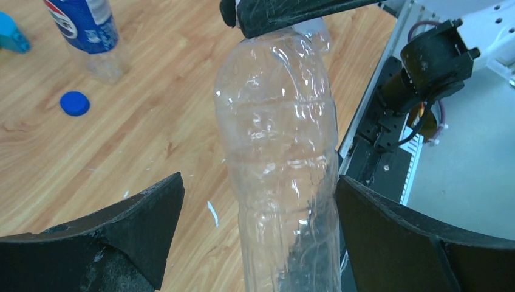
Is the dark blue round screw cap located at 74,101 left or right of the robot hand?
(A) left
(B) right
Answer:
(A) left
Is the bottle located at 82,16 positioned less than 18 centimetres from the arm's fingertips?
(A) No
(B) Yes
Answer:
(A) No
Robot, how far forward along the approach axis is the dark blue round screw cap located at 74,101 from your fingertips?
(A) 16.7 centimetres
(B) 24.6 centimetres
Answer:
(A) 16.7 centimetres
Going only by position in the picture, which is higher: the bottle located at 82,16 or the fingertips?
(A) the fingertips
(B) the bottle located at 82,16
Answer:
(B) the bottle located at 82,16
